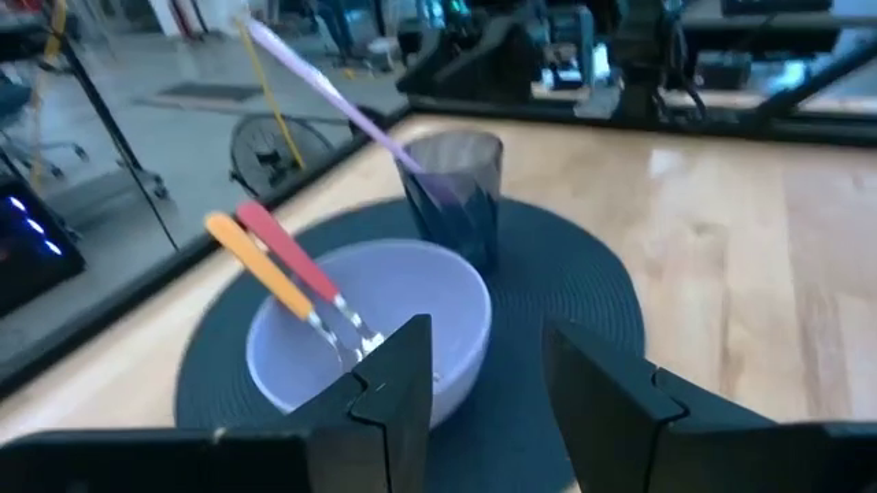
The range from the camera to the orange-handled utensil at (258, 260) is 28.7 centimeters.
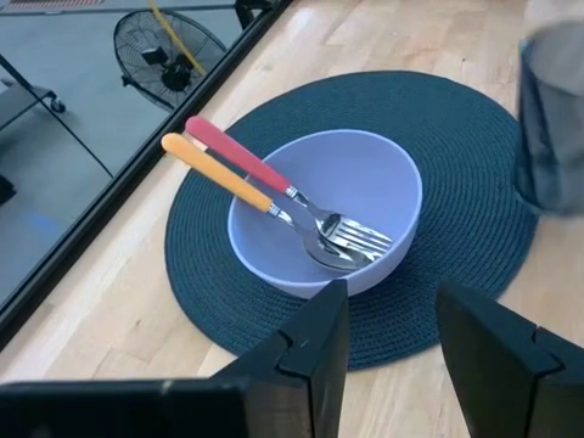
The range from the camera to the bowl at (380, 195) is 32.9 centimeters.
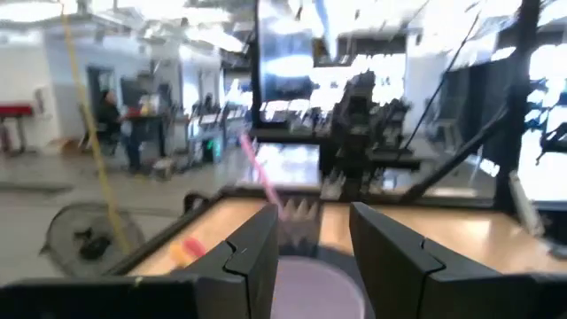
The range from the camera to the bowl at (315, 288) is 32.4 centimeters.
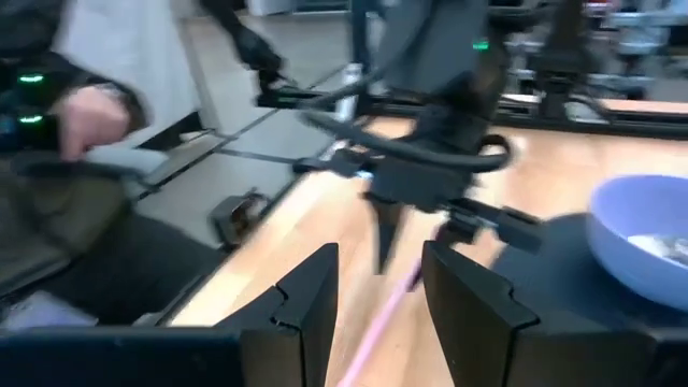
The range from the camera to the bowl at (645, 237) is 34.9 centimeters.
